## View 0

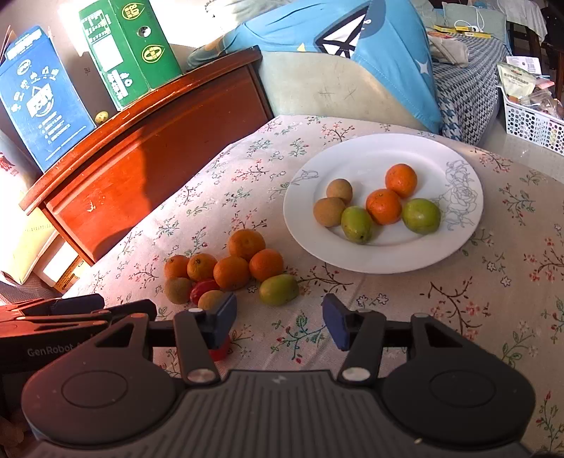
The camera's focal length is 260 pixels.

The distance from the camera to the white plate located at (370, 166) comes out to 28.0 cm.
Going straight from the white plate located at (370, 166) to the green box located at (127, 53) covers 37.5 cm.
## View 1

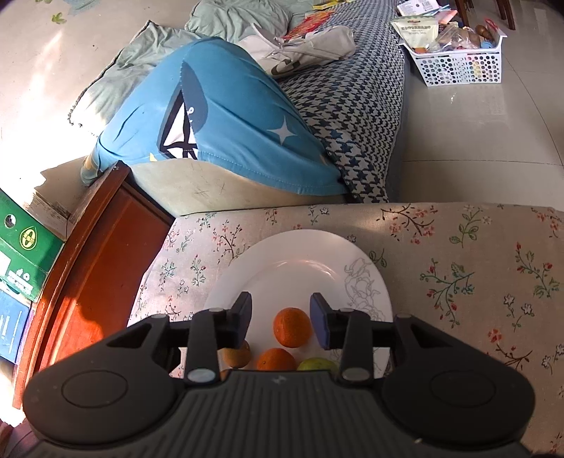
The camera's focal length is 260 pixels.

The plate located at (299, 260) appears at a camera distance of 25.4 cm.
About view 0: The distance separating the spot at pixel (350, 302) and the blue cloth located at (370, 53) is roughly 30.5 cm.
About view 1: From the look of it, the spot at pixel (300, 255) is 25.5 cm from the camera.
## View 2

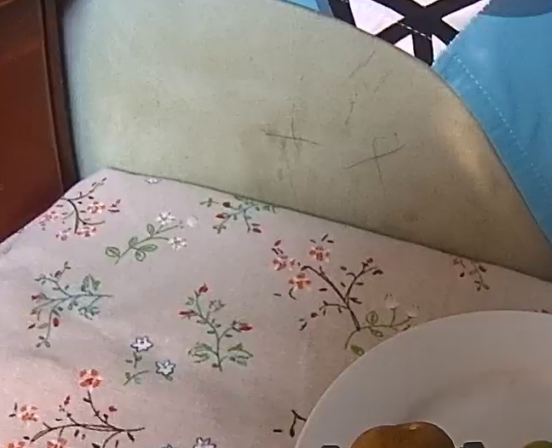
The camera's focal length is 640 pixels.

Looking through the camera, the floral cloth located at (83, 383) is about 26.6 cm away.
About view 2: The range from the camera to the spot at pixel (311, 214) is 35.2 cm.
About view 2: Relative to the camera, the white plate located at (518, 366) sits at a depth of 26.0 cm.
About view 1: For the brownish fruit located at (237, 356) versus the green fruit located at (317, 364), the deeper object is the brownish fruit.
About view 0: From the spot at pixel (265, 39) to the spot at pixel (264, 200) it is 30.7 cm.
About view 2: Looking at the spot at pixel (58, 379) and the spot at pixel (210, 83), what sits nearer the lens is the spot at pixel (58, 379).
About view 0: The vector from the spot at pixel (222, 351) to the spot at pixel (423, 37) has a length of 40.9 cm.
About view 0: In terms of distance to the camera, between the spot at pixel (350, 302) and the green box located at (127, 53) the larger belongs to the green box located at (127, 53).
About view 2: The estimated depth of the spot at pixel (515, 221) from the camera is 30.3 cm.
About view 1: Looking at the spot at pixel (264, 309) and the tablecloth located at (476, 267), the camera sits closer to the tablecloth located at (476, 267).
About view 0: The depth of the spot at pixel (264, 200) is 31.1 cm.
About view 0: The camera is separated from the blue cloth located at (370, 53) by 26.4 cm.
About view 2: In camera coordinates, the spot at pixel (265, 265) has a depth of 32.4 cm.
